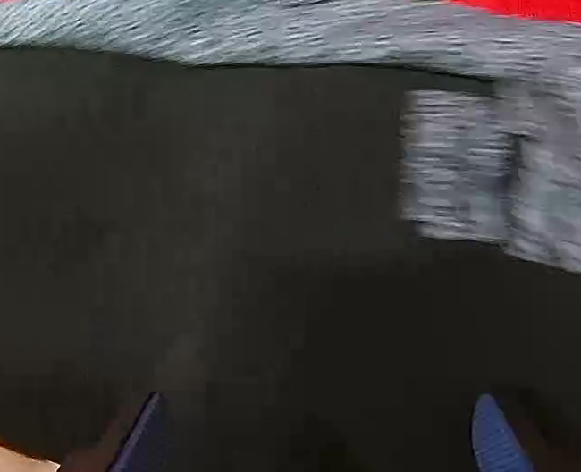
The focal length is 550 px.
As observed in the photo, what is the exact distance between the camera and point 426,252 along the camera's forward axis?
0.153 meters

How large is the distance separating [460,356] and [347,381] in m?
0.031

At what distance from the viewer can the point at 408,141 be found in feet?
0.545

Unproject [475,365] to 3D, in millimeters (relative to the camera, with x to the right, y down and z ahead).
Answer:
(49, 35, 140)

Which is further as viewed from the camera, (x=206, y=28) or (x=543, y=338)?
(x=206, y=28)

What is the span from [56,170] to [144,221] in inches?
1.74

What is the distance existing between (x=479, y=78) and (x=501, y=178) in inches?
1.48

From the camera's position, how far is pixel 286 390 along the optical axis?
146 mm

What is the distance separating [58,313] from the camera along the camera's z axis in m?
0.169

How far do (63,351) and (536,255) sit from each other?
0.148 m

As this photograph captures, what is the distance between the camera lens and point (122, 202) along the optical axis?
7.01 inches

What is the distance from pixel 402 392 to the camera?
0.460 ft

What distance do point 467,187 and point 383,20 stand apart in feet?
0.225

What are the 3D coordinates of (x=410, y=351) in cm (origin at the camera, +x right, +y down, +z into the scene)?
(3.2, 3.1, 14.4)

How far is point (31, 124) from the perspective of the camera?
0.645 ft

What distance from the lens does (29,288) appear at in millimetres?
173

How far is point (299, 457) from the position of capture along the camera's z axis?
0.139 metres

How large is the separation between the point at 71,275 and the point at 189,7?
0.107 meters

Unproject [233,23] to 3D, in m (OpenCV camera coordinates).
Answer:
(-0.021, -0.077, 0.191)
